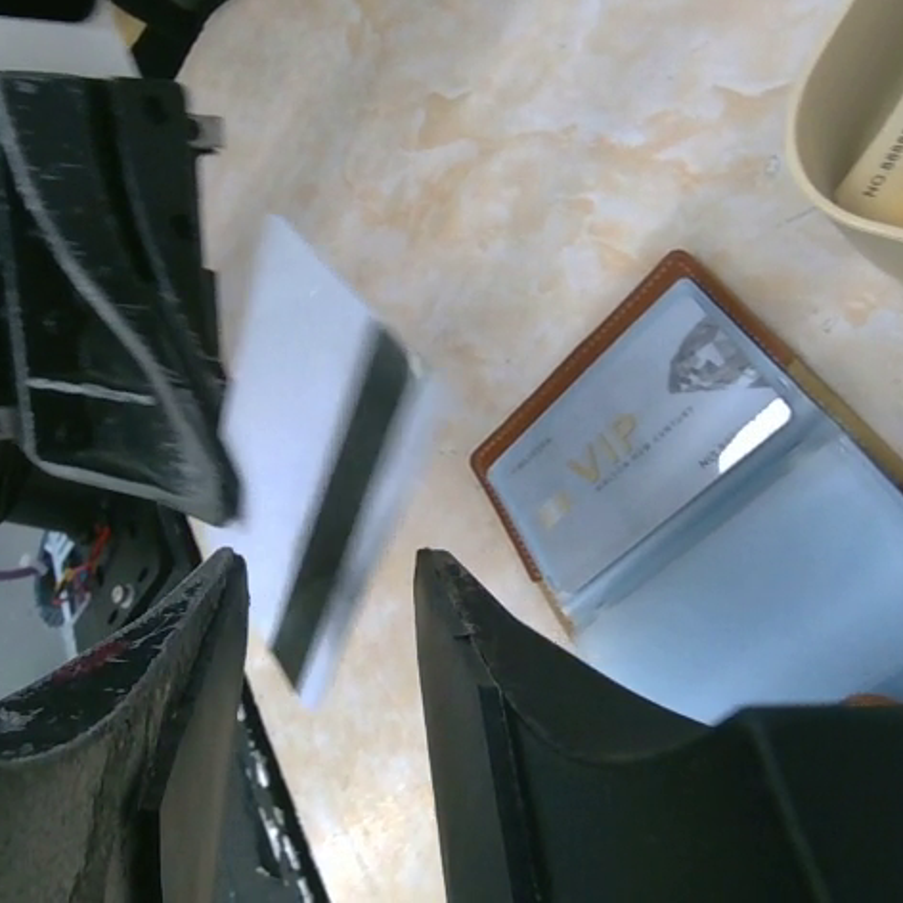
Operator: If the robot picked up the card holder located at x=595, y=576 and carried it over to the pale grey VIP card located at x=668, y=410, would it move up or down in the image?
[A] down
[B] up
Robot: [B] up
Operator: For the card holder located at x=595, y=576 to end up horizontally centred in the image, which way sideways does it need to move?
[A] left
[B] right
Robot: [A] left
